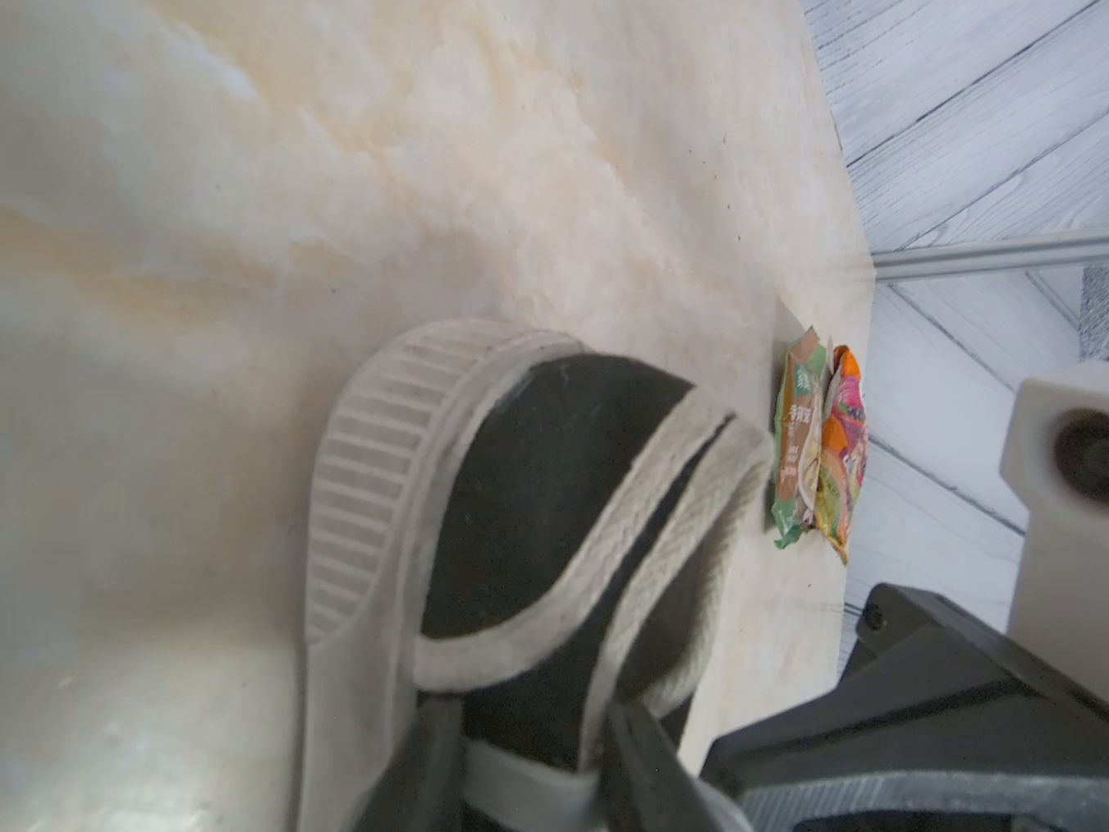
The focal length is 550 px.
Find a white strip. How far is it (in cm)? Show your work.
Location: (730, 457)
Edges: (580, 729), (747, 424)
Size in pixels = √((747 − 580)² + (729 − 424)²) = 348 px
True size ≈ 5.7 cm
Depth = focal length × true size / size in pixels = 550 × 5.7 / 348 = 9.0 cm
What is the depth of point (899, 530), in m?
0.681
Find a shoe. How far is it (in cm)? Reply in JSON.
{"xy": [538, 481], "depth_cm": 9.4}
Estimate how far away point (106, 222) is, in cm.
9.1
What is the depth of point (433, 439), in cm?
10.0
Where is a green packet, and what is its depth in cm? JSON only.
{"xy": [796, 423], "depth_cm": 39.4}
